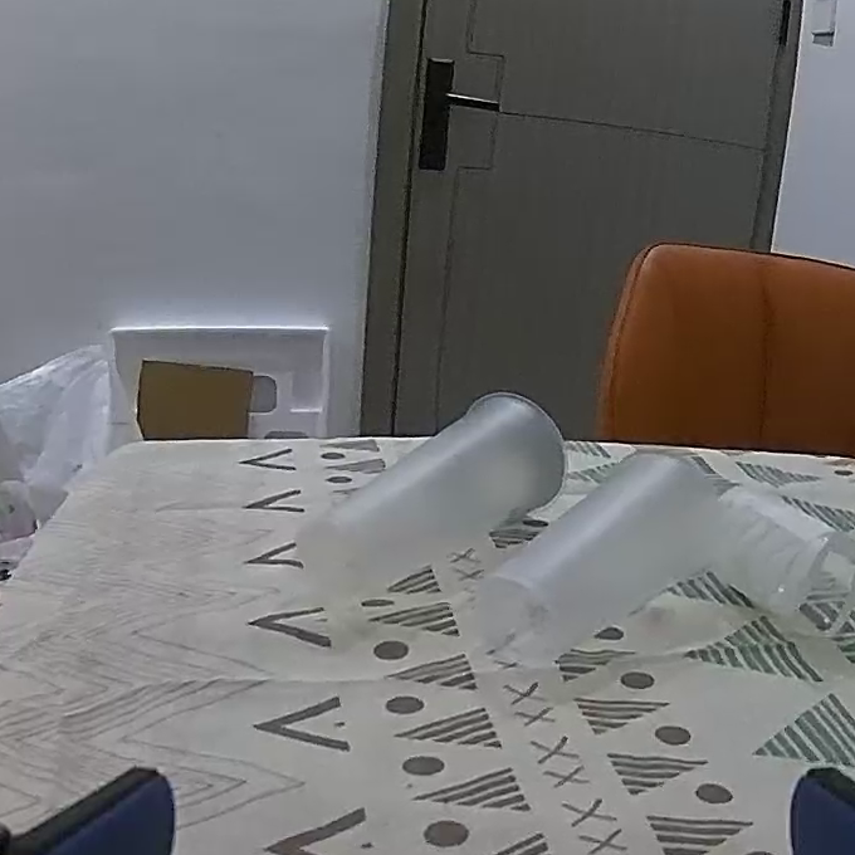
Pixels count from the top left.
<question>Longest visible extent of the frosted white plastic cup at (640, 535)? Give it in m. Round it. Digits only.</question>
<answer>0.17</answer>
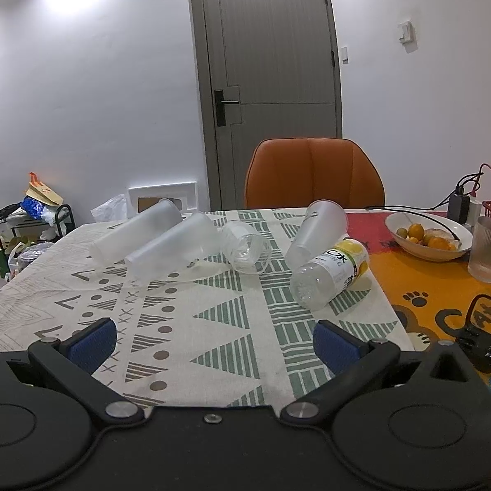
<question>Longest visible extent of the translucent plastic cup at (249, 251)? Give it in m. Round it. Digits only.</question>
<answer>0.10</answer>
